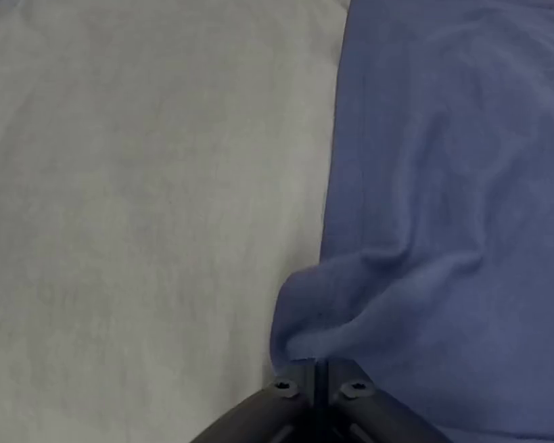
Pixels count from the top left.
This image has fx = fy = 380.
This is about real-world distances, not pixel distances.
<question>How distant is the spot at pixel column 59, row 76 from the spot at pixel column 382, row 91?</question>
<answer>roughly 31.9 cm</answer>
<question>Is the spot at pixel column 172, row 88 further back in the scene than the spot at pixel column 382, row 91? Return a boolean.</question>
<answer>true</answer>
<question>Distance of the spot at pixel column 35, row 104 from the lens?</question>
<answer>roughly 31.8 cm</answer>
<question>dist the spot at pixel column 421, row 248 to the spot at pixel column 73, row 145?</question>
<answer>roughly 25.6 cm</answer>
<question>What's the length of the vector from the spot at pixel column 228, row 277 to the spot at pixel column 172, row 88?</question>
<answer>roughly 18.0 cm</answer>
